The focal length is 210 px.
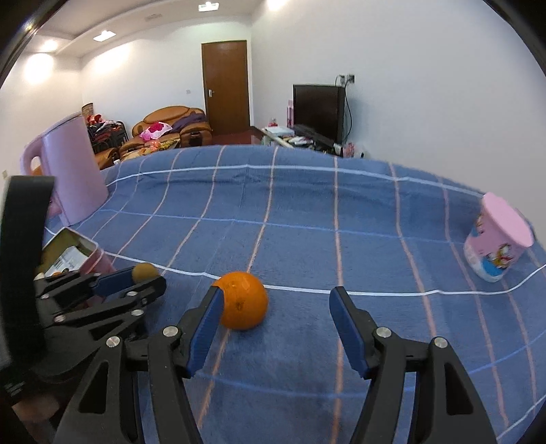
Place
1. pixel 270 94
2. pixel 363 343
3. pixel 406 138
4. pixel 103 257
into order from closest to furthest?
pixel 363 343, pixel 103 257, pixel 406 138, pixel 270 94

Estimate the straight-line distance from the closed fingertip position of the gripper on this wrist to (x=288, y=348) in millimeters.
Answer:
52

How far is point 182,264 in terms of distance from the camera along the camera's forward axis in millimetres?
208

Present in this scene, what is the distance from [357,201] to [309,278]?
13.4 centimetres

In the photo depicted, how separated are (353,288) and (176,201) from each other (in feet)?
0.906

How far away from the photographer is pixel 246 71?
3.170 meters

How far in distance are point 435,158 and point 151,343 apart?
1208 millimetres

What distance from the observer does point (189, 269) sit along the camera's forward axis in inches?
7.97

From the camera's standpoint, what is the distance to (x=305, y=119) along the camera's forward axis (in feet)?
5.503

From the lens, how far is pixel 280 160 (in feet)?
0.949

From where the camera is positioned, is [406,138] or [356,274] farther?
[406,138]

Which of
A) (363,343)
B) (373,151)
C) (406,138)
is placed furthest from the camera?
(373,151)

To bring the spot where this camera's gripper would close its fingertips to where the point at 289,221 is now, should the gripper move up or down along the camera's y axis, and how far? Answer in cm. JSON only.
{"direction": "up", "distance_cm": 5.4}

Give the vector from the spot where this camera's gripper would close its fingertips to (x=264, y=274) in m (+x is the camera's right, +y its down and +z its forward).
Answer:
(-0.011, 0.001, 0.070)

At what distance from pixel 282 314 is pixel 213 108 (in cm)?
431.2

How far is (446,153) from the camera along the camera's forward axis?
2.324 ft

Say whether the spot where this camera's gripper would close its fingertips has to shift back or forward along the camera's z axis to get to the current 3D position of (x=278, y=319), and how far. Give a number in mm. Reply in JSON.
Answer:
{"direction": "forward", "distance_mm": 33}

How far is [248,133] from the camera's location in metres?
3.871

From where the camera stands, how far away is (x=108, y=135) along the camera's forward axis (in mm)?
2439

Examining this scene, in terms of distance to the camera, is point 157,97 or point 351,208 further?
point 157,97

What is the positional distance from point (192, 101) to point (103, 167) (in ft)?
6.910

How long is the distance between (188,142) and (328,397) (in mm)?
3267

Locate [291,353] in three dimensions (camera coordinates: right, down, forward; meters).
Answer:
(0.012, 0.088, 0.139)

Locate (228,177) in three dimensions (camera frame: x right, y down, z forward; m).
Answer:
(-0.069, -0.084, 0.294)

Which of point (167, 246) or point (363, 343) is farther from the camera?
point (167, 246)

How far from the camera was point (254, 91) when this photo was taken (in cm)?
335.6

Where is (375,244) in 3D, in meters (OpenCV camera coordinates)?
(0.118, 0.011, 0.227)
